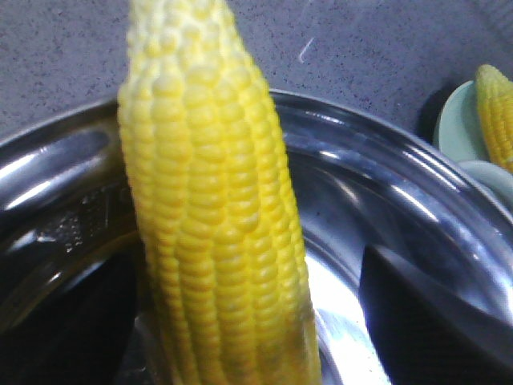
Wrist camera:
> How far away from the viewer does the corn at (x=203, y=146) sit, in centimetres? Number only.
8
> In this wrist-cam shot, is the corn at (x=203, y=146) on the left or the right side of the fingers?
left
